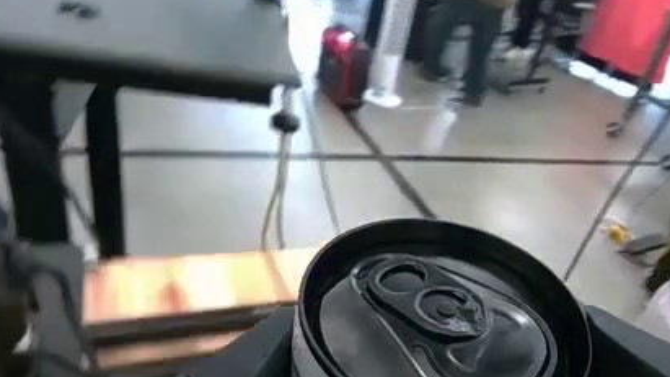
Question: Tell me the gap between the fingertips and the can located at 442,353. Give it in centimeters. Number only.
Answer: 1.6

